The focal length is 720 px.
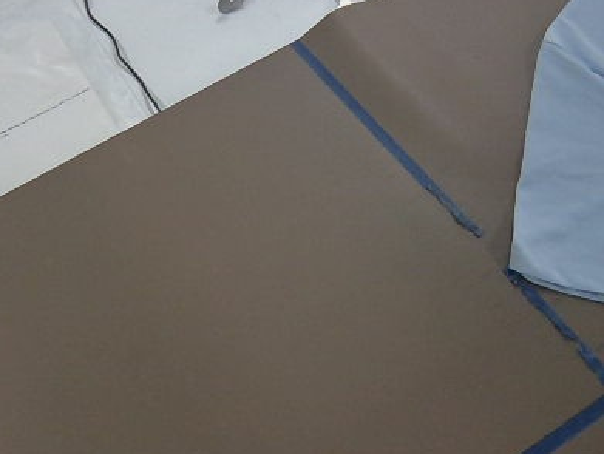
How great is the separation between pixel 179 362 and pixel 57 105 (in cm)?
39.7

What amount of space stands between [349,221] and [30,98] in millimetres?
428

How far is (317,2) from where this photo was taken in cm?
85.5

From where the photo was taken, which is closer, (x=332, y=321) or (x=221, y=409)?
(x=221, y=409)

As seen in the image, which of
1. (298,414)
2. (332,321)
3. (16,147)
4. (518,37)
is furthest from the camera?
(16,147)

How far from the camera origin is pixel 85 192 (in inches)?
23.47

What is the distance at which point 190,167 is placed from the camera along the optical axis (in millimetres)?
608

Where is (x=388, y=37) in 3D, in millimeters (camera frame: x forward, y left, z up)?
(677, -79, 174)

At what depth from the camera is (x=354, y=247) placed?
56.5cm

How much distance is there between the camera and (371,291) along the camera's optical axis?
546 mm

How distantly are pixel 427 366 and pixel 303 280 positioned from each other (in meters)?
0.111

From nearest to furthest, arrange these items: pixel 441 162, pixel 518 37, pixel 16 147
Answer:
pixel 441 162 < pixel 518 37 < pixel 16 147

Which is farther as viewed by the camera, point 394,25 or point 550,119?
point 394,25

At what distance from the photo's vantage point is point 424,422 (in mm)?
496

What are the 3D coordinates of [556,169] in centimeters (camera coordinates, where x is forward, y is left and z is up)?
(59.8, -20.3, 4.6)

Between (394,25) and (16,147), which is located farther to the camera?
(16,147)

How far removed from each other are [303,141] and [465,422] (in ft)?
0.866

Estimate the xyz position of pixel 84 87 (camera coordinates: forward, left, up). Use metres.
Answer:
(0.797, 0.245, 0.158)

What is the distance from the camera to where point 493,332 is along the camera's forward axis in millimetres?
528

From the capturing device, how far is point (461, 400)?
50.3cm

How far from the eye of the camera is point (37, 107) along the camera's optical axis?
0.782m

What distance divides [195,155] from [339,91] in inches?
5.52

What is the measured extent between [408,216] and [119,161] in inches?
9.79
